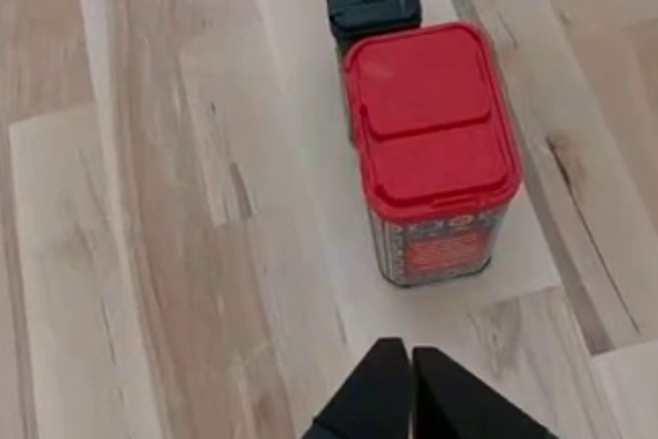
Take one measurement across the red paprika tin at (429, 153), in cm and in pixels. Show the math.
Physical size: about 4.7 cm
Edges: (362, 167), (513, 138)
Apparent size = sqrt((513 - 362)^2 + (167 - 138)^2) = 154 px
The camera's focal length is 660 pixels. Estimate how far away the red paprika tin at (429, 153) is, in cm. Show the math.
Distance = focal length * physical size / apparent size = 660 * 4.7 / 154 = 20.1 cm
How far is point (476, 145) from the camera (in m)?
0.200
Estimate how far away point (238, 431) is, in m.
0.260
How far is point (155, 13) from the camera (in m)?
0.328
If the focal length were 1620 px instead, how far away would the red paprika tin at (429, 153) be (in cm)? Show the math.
Distance = focal length * physical size / apparent size = 1620 * 4.7 / 154 = 49.4 cm
